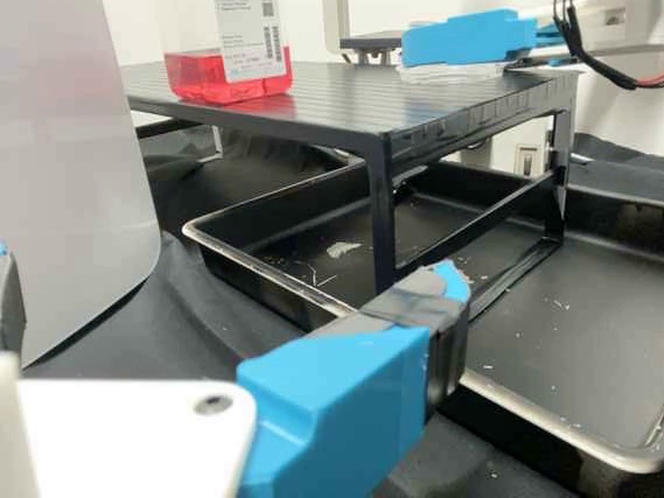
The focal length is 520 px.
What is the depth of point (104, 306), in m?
0.398
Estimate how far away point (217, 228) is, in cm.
46.5
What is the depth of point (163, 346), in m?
0.360
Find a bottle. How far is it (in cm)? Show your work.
Location: (226, 54)
Opposite edges: (160, 25), (278, 8)
Size in pixels = sqrt((278 - 160)**2 + (25 - 8)**2) = 119 px
Real size ~ 8.4 cm
Depth = focal length * real size / size in pixels = 520 * 8.4 / 119 = 36.7 cm
